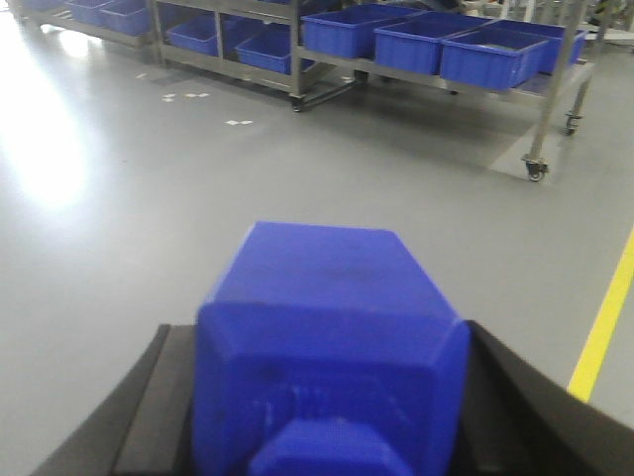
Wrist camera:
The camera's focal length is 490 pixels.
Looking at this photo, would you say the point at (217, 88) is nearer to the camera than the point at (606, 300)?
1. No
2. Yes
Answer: 1
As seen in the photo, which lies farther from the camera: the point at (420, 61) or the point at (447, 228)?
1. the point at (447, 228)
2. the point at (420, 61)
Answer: 2
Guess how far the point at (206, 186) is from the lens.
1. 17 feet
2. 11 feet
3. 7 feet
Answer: 3
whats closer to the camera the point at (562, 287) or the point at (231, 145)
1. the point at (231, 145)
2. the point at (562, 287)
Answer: 2
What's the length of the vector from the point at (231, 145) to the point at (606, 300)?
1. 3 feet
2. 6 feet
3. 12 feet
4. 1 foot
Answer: 2
